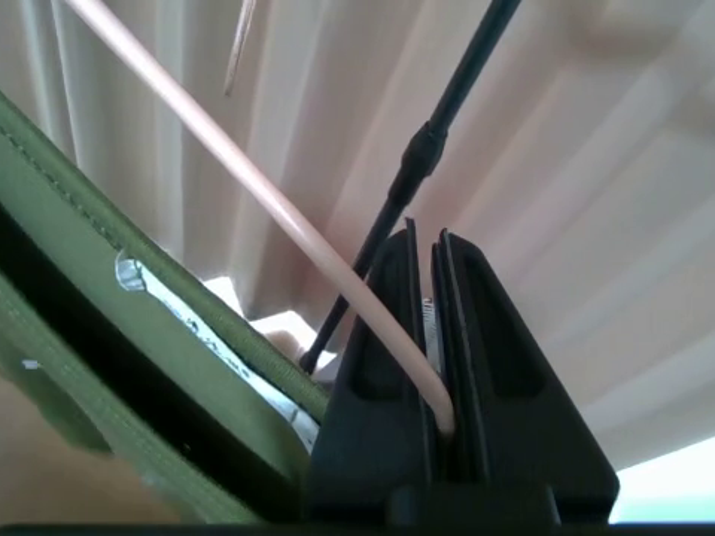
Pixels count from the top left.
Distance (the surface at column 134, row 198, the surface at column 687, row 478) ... 122.3 cm
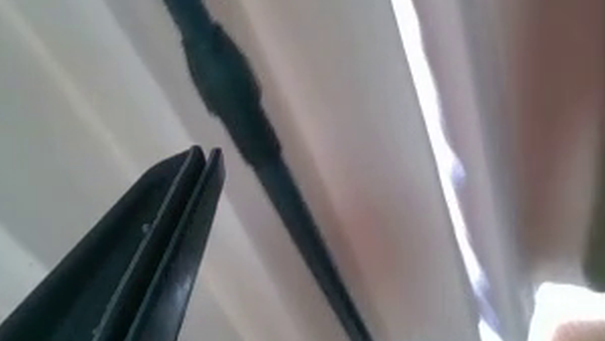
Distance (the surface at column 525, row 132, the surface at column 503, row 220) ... 11.0 cm
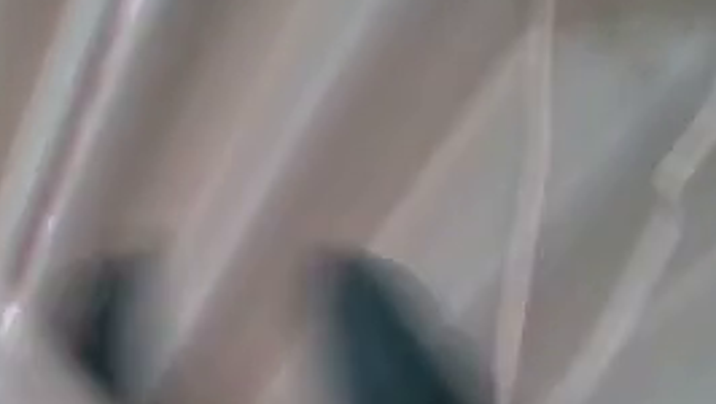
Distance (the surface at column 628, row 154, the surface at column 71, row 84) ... 46.7 cm
